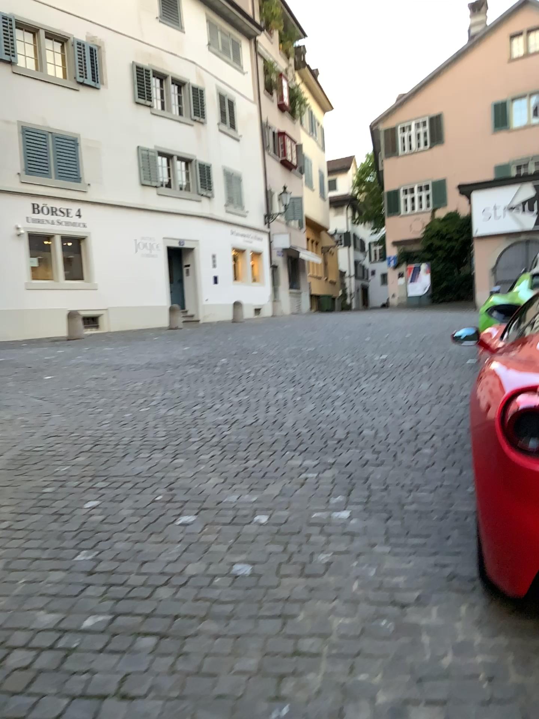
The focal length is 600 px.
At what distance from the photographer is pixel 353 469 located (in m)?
4.09

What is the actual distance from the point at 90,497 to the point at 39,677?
181 cm

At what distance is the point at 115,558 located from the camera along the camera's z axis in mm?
2939

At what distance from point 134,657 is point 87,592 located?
569 millimetres

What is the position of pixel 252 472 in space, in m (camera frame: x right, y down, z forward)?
(-0.11, 0.84, 4.18)

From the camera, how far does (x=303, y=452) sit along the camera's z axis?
4.56m

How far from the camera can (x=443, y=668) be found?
6.49 feet

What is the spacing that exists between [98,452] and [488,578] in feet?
11.3

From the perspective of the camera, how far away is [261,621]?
2328 mm

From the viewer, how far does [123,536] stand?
126 inches

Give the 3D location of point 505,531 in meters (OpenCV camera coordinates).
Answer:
(0.77, 0.58, 1.95)

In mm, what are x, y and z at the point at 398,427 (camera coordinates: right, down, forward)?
(1085, 627, 4992)

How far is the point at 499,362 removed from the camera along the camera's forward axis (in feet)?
7.29

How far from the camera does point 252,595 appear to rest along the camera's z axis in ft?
8.26

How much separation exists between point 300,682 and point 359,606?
502 mm

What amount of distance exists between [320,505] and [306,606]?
1087 millimetres

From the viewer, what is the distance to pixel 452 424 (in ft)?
16.3

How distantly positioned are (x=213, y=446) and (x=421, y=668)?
304 cm
